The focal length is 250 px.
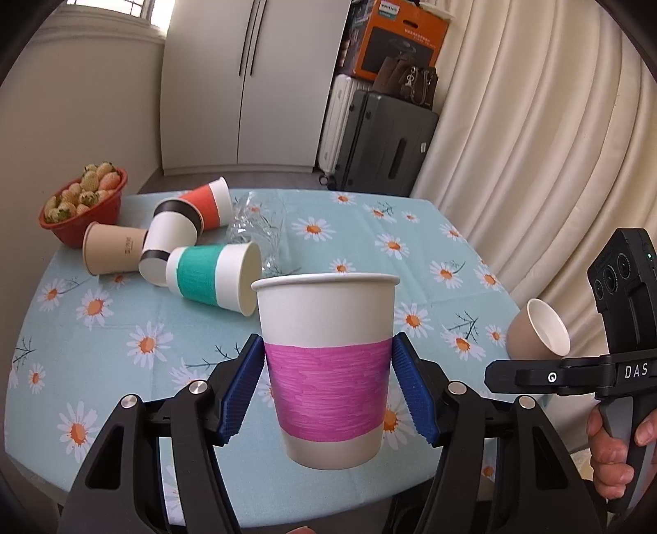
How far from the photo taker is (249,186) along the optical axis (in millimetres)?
1342

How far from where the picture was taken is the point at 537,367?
0.305ft

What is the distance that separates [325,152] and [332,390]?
1.569 metres

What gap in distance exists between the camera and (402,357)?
10.3 centimetres

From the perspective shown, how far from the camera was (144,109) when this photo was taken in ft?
2.756

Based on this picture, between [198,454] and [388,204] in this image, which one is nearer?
[198,454]

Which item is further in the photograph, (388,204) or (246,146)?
(246,146)

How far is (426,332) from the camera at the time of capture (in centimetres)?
29.4

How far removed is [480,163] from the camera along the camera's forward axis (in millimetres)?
862

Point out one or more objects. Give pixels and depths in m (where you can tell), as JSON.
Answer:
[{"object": "green-banded cup", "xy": [214, 275], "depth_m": 0.217}, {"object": "red cup", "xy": [207, 206], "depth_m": 0.304}, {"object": "black-banded cup", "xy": [173, 238], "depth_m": 0.244}, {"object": "tan cup", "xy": [113, 253], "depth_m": 0.220}, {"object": "pink band", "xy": [329, 366]}, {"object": "clear glass", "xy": [259, 226]}]

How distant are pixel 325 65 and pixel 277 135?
53.2 cm

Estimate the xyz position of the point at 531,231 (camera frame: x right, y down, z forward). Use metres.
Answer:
(0.687, -0.149, 0.658)

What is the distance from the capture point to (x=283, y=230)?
38.3cm

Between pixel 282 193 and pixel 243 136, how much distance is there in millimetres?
1156

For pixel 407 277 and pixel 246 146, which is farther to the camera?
pixel 246 146

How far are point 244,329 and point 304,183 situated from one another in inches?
54.00

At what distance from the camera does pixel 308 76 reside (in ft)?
3.686

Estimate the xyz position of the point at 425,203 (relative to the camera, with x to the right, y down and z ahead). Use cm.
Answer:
(23.5, -17.8, 57.9)
